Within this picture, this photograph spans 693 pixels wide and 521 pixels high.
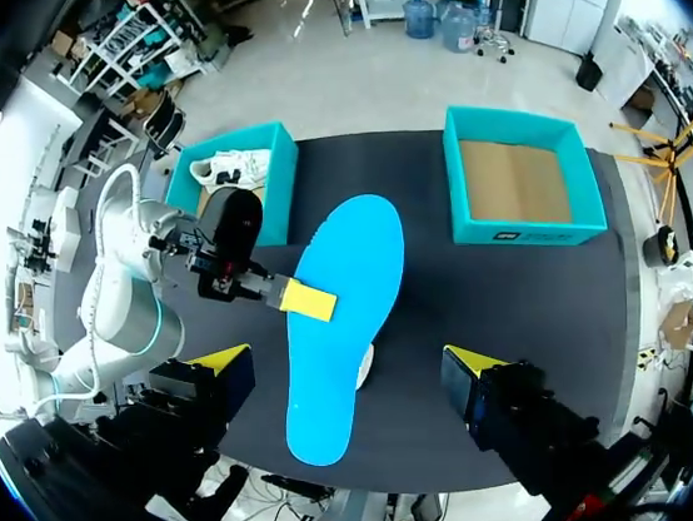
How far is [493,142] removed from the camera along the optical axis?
0.586 meters

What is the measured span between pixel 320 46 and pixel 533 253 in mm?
2585

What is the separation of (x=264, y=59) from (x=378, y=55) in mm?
1234

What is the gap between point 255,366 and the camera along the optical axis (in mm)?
619

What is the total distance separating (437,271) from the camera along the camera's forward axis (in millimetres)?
570

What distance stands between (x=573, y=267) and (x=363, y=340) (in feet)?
2.086

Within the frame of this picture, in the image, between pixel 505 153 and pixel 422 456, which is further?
pixel 505 153

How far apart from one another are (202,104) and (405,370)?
2.991 meters

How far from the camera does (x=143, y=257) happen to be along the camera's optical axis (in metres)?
0.217

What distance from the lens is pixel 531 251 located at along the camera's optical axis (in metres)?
0.525

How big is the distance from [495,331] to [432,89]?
179.4 cm

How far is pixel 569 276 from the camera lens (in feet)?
1.597

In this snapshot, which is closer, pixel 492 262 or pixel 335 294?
pixel 335 294

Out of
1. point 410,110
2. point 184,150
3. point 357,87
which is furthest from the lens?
point 357,87

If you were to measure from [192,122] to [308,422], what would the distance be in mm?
2912

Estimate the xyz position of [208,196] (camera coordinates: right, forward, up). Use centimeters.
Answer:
(-45.4, 76.0, 20.9)

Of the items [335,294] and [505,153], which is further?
[505,153]

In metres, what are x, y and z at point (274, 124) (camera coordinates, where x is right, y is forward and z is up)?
(-0.186, 0.594, 0.348)

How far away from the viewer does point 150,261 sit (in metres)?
0.222

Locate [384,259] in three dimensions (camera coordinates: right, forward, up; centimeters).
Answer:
(3.1, 21.5, 0.0)

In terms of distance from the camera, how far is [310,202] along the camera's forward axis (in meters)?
0.673

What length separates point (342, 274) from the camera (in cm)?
21.6

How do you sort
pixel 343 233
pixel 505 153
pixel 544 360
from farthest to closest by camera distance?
pixel 505 153
pixel 544 360
pixel 343 233
